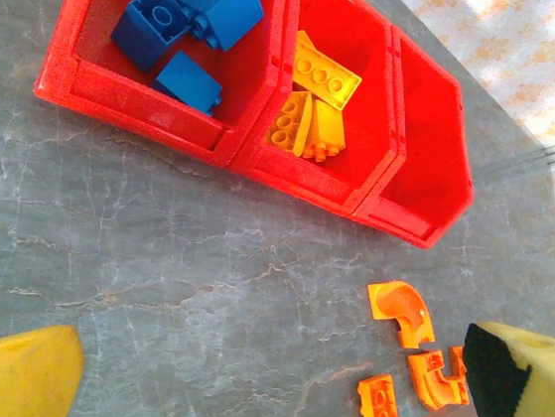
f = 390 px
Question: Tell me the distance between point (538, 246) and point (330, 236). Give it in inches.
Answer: Around 20.4 inches.

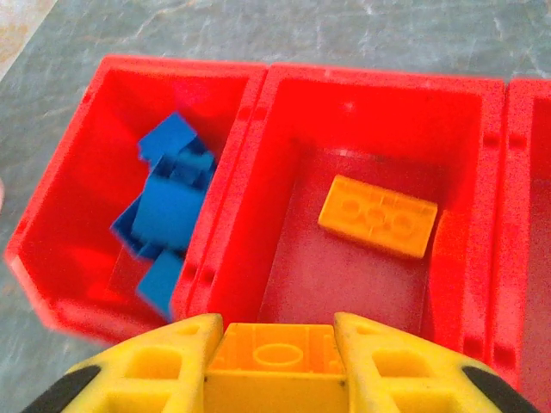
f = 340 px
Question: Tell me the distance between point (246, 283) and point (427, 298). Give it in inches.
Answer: Around 4.1 inches.

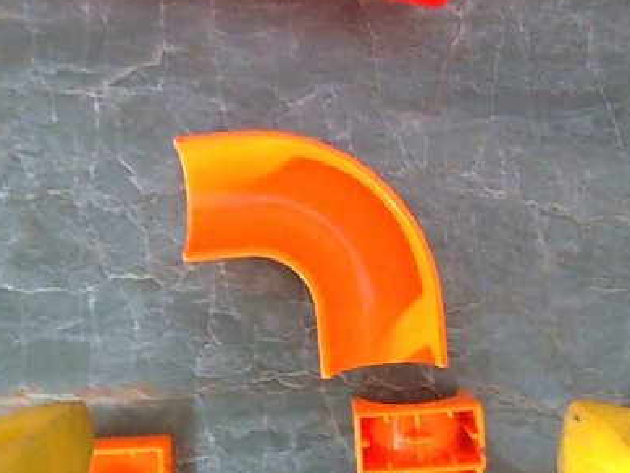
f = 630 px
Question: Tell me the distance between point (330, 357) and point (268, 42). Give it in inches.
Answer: Around 3.5 inches.

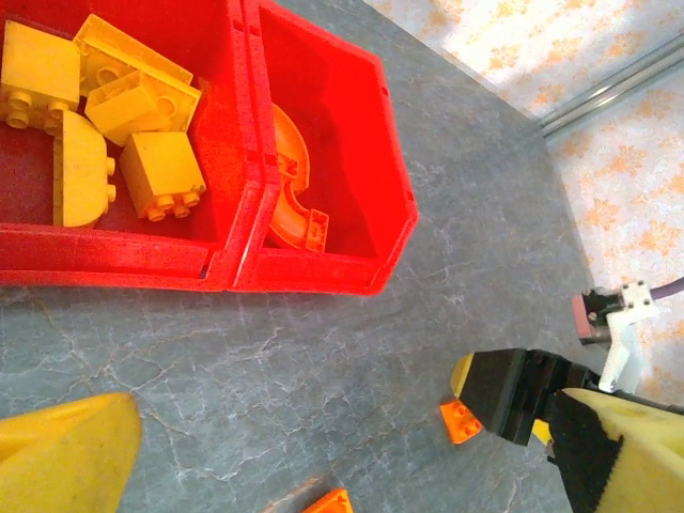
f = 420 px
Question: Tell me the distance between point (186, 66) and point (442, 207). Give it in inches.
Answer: Around 11.5 inches.

